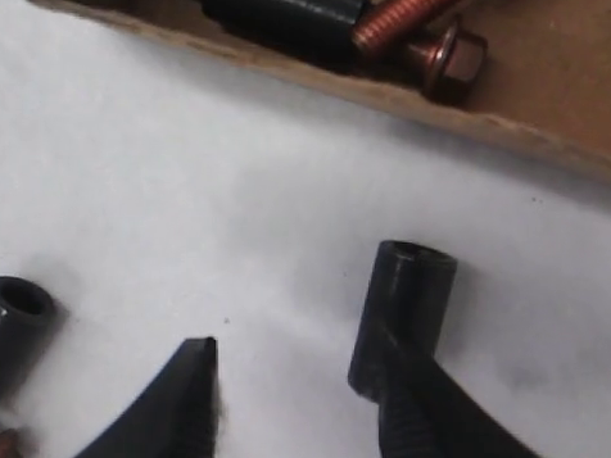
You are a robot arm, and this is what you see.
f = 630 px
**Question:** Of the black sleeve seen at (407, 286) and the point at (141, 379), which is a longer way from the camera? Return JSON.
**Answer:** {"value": "point at (141, 379)"}

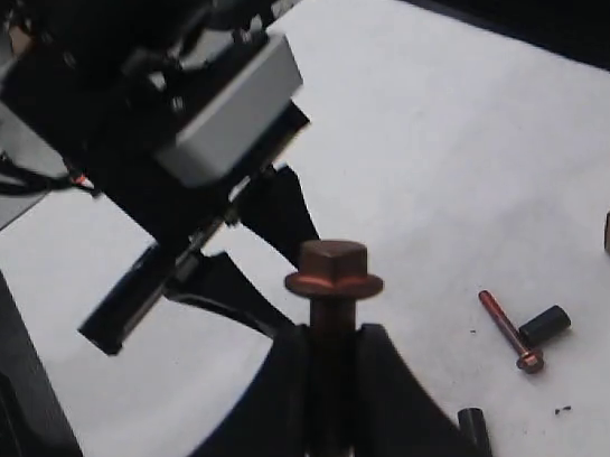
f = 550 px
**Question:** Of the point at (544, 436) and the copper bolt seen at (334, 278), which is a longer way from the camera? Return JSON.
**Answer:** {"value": "point at (544, 436)"}

